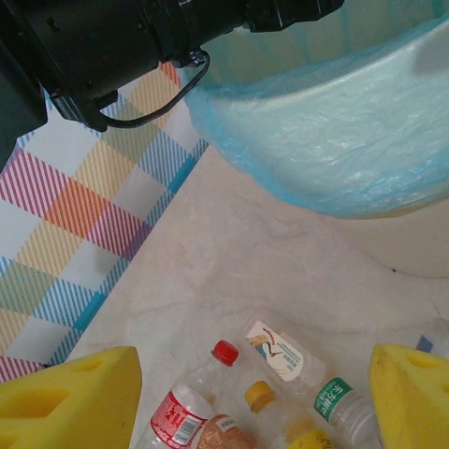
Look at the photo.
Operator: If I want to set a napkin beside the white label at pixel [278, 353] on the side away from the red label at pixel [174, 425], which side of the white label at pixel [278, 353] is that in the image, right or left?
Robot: Right.
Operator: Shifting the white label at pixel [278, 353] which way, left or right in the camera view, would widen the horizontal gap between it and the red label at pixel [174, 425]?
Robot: Right.
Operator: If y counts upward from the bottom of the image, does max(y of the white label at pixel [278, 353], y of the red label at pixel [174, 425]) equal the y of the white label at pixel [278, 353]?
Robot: Yes.
